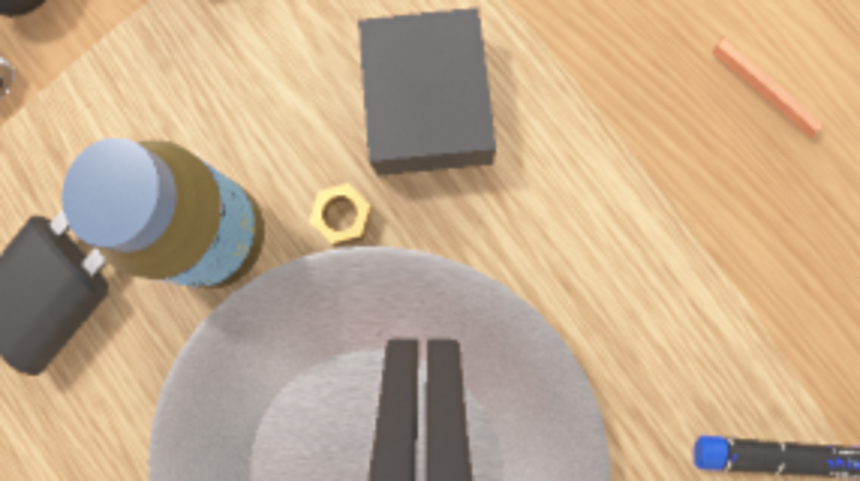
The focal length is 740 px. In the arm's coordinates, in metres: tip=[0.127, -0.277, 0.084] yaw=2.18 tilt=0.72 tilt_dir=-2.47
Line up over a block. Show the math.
Block: at (425, 91)
Spot straight below the gripper: (445, 343)
Gap right in the image ≈ -0.008 m
Gap up in the image ≈ 0.085 m
Image right, in the arm's axes = (cos(yaw), sin(yaw)) = (cos(2.18), sin(2.18)) = (-0.572, 0.820)
Image up, in the arm's axes = (-sin(yaw), cos(yaw)) = (-0.820, -0.572)
Move = gap right × image right + gap up × image up = -0.008 × (-0.572, 0.820) + 0.085 × (-0.820, -0.572) = (-0.065, -0.055) m
New position = tip + move = (0.127, -0.277) + (-0.065, -0.055) = (0.062, -0.332) m
Length of the move = √((-0.065)² + (-0.055)²) = 0.085 m
Lined up already (within 0.02 m)? 0.085 ≥ 0.02, so no
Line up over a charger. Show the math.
Charger: at (37, 296)
Spot straight below the gripper: (445, 343)
Gap right in the image ≈ -0.150 m
Gap up in the image ≈ 0.012 m
Image right, in the arm's axes = (cos(yaw), sin(yaw)) = (cos(2.18), sin(2.18)) = (-0.572, 0.820)
Image up, in the arm's axes = (-sin(yaw), cos(yaw)) = (-0.820, -0.572)
Move = gap right × image right + gap up × image up = -0.150 × (-0.572, 0.820) + 0.012 × (-0.820, -0.572) = (0.076, -0.130) m
New position = tip + move = (0.127, -0.277) + (0.076, -0.130) = (0.203, -0.407) m
Length of the move = √(0.076² + (-0.130)²) = 0.151 m
Lined up already (within 0.02 m)? 0.151 ≥ 0.02, so no
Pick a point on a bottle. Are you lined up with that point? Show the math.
Bottle: at (163, 214)
Spot straight below the gripper: (445, 343)
Gap right in the image ≈ -0.075 m
Gap up in the image ≈ 0.034 m
Image right, in the arm's axes = (cos(yaw), sin(yaw)) = (cos(2.18), sin(2.18)) = (-0.572, 0.820)
Image up, in the arm's axes = (-sin(yaw), cos(yaw)) = (-0.820, -0.572)
Move = gap right × image right + gap up × image up = -0.075 × (-0.572, 0.820) + 0.034 × (-0.820, -0.572) = (0.015, -0.081) m
New position = tip + move = (0.127, -0.277) + (0.015, -0.081) = (0.142, -0.358) m
Length of the move = √(0.015² + (-0.081)²) = 0.082 m
Lined up (within 0.02 m)? 0.082 ≥ 0.02, so no
